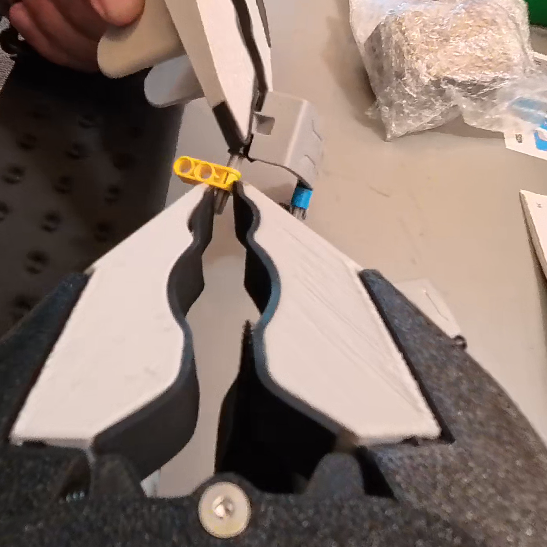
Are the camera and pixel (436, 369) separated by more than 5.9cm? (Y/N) Y.
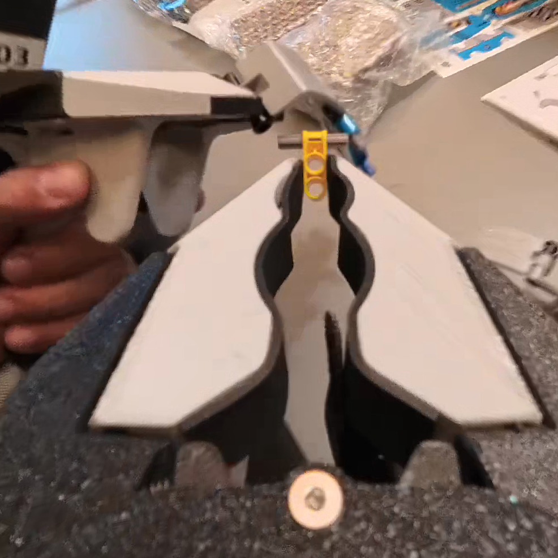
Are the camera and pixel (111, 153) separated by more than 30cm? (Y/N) N.
